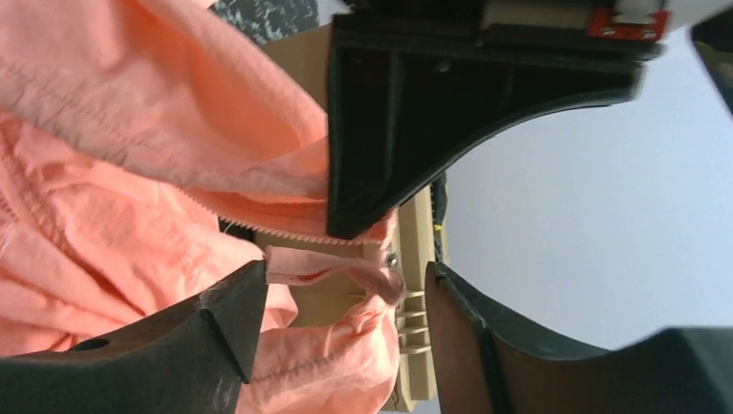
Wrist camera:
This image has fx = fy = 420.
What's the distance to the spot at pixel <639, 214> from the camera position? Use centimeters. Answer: 71.3 cm
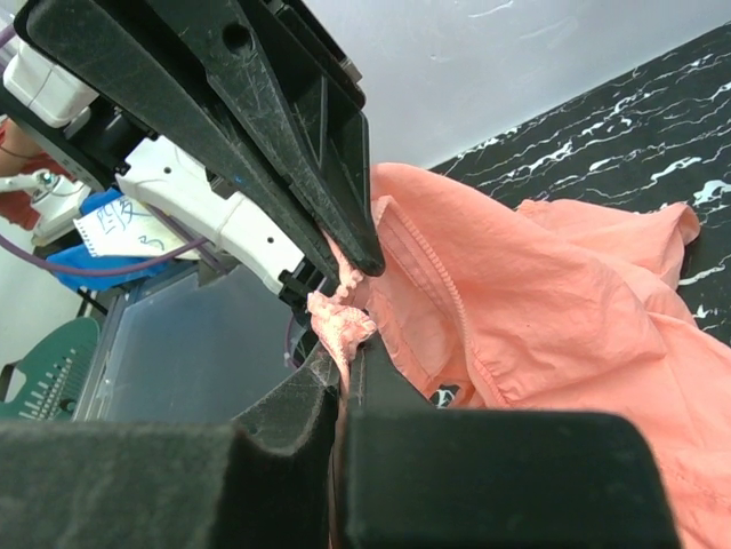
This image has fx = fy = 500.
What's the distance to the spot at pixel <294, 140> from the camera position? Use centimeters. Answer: 14.8 cm
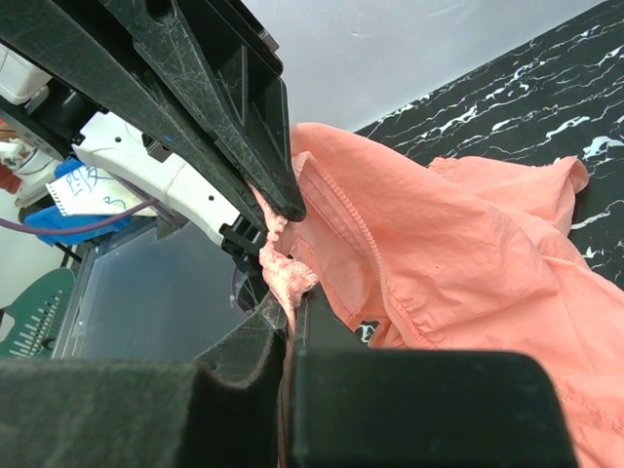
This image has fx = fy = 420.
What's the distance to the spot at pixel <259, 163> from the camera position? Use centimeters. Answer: 14.0 cm
